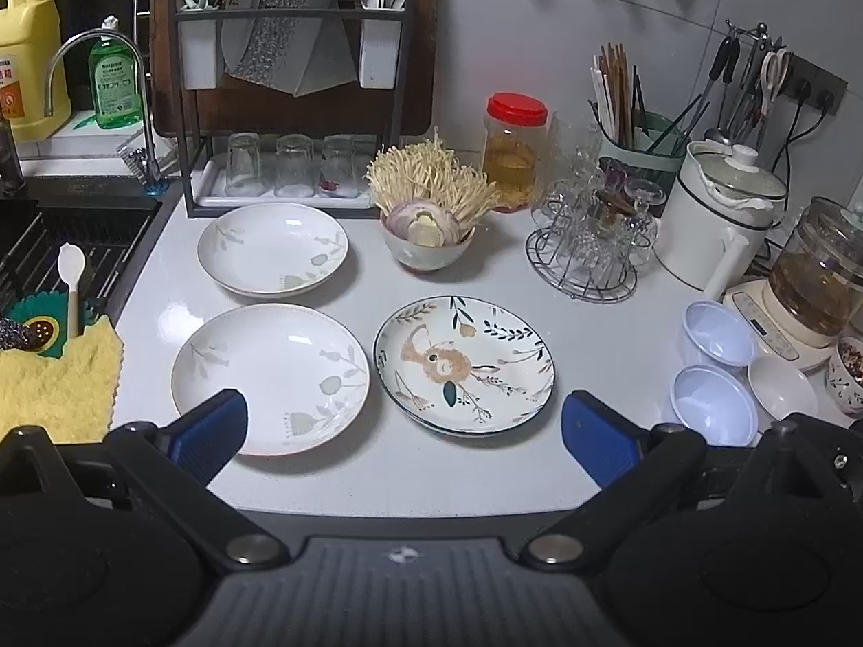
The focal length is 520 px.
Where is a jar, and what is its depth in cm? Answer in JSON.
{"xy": [514, 149], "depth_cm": 75.2}
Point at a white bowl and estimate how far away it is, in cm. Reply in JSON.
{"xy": [782, 387], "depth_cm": 52.9}
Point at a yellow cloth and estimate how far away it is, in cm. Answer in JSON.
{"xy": [21, 387], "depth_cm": 41.6}
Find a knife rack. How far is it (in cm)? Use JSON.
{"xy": [290, 14], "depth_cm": 53.7}
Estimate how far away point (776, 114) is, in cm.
79.5
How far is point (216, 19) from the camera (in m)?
0.527
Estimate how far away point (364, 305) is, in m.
0.598
